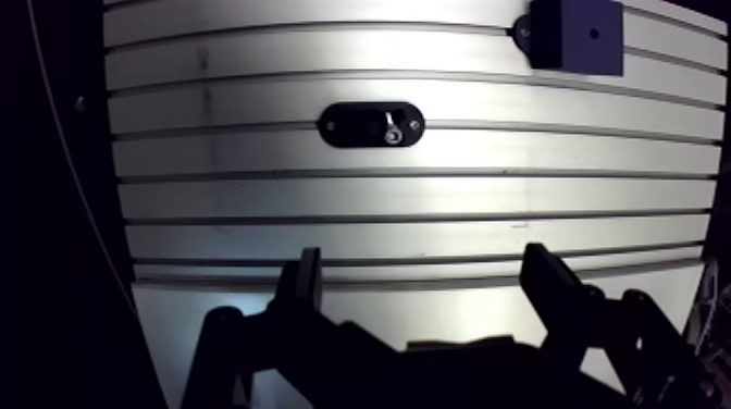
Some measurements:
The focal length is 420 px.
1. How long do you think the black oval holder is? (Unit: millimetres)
106 mm end to end.
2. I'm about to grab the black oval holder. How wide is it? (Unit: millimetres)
45 mm
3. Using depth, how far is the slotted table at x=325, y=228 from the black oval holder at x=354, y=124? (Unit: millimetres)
Straight line: 117 mm.
